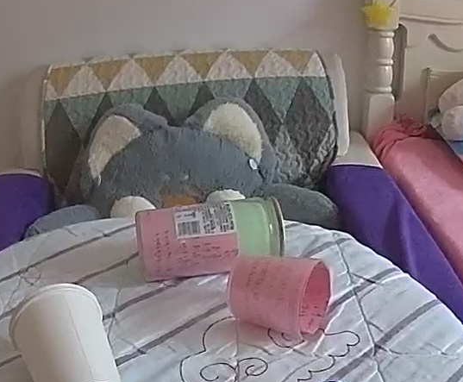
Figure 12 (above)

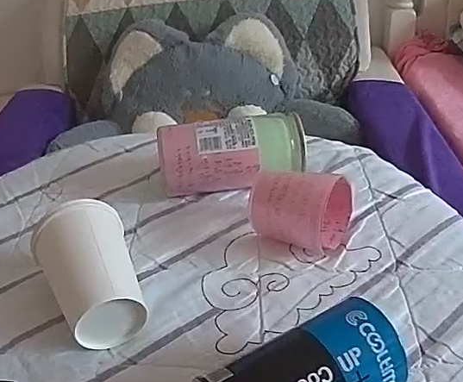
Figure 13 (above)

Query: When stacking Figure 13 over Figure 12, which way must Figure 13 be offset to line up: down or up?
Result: down
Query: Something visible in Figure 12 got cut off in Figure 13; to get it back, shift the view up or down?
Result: up
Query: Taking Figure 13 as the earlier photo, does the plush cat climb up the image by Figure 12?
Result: no
